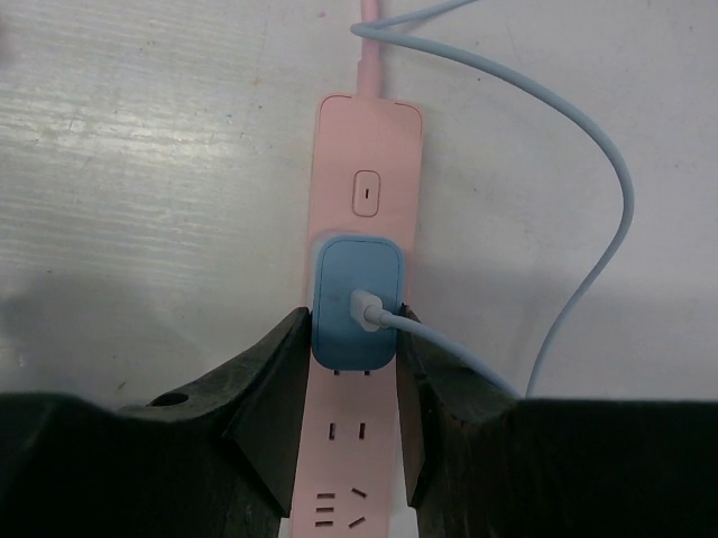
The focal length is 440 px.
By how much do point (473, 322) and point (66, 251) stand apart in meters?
0.186

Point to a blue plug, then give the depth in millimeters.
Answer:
[357,294], 133 millimeters

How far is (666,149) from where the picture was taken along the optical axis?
23.2 cm

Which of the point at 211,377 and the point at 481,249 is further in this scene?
the point at 481,249

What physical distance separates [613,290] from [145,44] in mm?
252

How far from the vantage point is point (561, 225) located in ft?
0.735

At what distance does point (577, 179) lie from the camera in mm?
223

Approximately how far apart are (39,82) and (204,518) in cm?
18.9

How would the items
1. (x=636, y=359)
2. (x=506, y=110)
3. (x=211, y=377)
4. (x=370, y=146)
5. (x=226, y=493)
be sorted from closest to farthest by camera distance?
(x=226, y=493) → (x=211, y=377) → (x=370, y=146) → (x=506, y=110) → (x=636, y=359)

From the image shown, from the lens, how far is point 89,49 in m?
0.176

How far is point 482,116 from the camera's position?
210 millimetres

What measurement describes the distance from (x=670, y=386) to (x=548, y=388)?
0.078m

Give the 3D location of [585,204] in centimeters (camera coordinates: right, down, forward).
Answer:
(11.2, -3.2, 22.6)

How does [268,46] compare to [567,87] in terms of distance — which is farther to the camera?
[567,87]

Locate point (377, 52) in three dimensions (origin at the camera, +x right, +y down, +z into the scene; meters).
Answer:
(0.004, -0.096, 0.196)

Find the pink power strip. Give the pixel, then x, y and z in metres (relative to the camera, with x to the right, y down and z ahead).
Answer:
[368,146], at (0.000, -0.047, 0.173)

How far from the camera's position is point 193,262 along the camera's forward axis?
0.630 feet

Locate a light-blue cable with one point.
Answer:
[627, 204]

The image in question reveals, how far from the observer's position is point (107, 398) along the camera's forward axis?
0.191 metres

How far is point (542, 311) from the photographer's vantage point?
0.227 m
